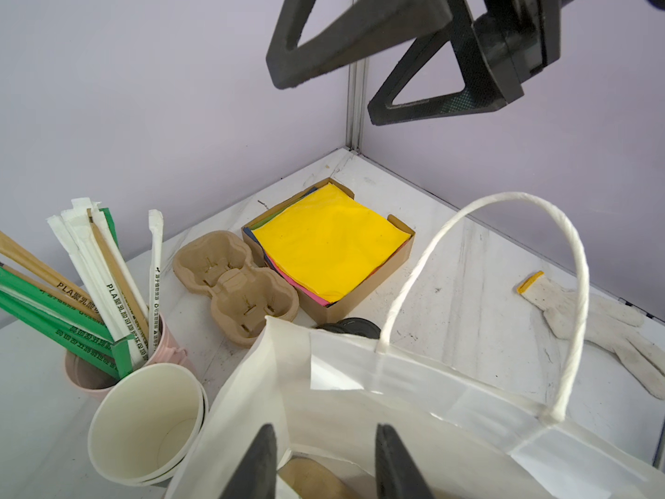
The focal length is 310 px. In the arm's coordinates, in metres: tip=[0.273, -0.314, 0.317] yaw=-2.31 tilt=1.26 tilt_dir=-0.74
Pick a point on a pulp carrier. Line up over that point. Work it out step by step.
Pulp carrier: at (337, 496)
Going straight down, the gripper lands: below the image
Error right in the image: about 0.010 m
Error up in the image: about 0.037 m
Image right, in the arm's axes = (cos(yaw), sin(yaw)) = (cos(-2.31), sin(-2.31)) = (-0.674, -0.739)
Image up, in the arm's axes = (-sin(yaw), cos(yaw)) = (0.739, -0.674)
Move = error right * image right + error up * image up = 0.010 * (-0.674, -0.739) + 0.037 * (0.739, -0.674) = (0.021, -0.032) m
Goal = tip + move = (0.273, -0.314) + (0.021, -0.032) = (0.294, -0.346) m
Distance to move = sqrt(0.021^2 + (-0.032)^2) = 0.038 m
Lined up already (within 0.02 m)? 0.038 >= 0.02, so no
